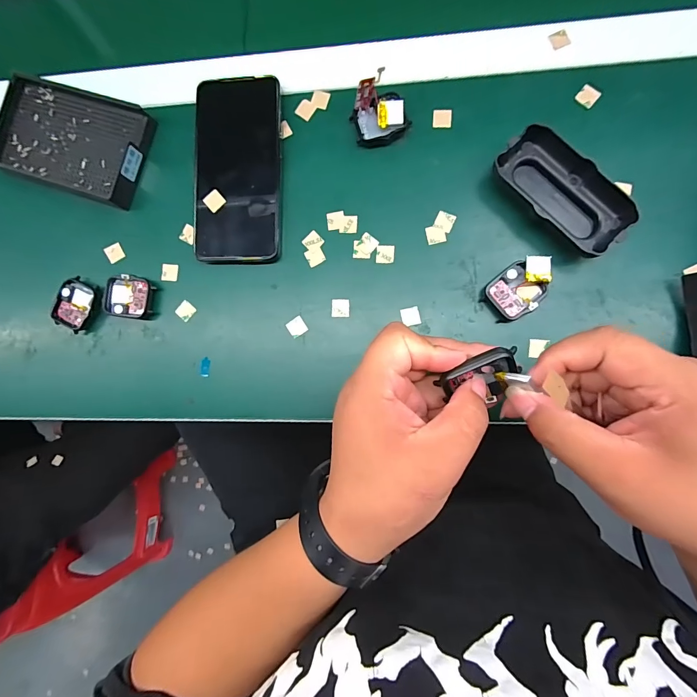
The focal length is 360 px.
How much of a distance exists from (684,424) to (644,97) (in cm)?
30.0

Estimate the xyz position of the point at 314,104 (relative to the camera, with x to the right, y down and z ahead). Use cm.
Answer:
(-3.1, -22.3, 33.2)

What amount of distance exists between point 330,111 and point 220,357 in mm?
245

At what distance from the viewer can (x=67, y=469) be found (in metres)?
0.65

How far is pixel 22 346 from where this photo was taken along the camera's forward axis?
355 millimetres

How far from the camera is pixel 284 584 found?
0.26 meters

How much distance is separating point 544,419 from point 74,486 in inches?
30.50

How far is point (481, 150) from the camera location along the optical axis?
31.3 centimetres

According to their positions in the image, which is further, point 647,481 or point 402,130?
point 402,130

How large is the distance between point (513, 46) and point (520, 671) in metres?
0.46

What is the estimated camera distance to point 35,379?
355 millimetres

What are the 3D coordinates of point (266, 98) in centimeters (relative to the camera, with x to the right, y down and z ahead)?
(-7.2, -21.9, 31.9)

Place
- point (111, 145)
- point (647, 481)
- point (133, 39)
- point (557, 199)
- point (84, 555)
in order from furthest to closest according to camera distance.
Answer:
point (84, 555) → point (133, 39) → point (111, 145) → point (557, 199) → point (647, 481)

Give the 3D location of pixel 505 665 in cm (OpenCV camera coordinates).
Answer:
(8.6, 17.2, 19.8)

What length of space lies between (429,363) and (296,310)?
0.531ft

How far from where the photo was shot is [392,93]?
1.036ft

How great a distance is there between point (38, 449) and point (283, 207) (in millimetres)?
671

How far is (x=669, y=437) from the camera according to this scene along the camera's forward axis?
0.536 feet

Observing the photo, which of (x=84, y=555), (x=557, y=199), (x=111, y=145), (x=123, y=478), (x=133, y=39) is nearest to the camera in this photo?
(x=557, y=199)

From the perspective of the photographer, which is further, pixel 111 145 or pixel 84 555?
pixel 84 555

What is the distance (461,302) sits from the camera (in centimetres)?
31.1

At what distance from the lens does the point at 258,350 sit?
0.33 metres

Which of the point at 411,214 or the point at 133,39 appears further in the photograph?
the point at 133,39
